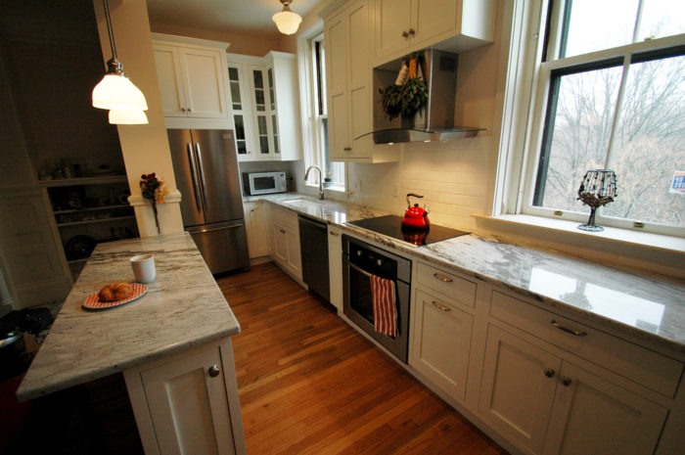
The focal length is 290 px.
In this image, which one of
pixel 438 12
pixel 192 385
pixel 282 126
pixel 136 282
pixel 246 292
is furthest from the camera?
pixel 282 126

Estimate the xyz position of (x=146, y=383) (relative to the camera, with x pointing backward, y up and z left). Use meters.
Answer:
(-0.93, -0.51, 0.64)

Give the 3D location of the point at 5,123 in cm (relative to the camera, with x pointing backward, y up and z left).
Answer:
(-301, 109, 354)

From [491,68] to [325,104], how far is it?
236 centimetres

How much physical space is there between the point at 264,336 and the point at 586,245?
2.34m

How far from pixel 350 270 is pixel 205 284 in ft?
3.94

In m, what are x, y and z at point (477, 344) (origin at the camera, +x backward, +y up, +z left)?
(-1.46, -0.60, -0.68)

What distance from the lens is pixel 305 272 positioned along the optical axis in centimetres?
310

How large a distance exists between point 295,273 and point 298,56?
281 centimetres

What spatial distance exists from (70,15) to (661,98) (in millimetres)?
5219

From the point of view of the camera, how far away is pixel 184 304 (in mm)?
1187

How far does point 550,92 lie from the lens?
1750 mm

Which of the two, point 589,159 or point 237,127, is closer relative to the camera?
point 589,159

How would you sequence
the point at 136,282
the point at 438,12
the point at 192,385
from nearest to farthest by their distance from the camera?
the point at 192,385 → the point at 136,282 → the point at 438,12

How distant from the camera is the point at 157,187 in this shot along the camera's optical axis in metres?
2.19

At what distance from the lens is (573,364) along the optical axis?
1101mm

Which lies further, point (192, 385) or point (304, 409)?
point (304, 409)

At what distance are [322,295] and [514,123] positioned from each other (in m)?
2.12

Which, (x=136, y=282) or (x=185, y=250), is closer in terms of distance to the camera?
(x=136, y=282)

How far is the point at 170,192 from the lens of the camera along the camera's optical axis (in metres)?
2.31

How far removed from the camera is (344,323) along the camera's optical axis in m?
2.63

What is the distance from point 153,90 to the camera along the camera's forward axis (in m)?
2.15

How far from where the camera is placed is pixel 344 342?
92.9 inches
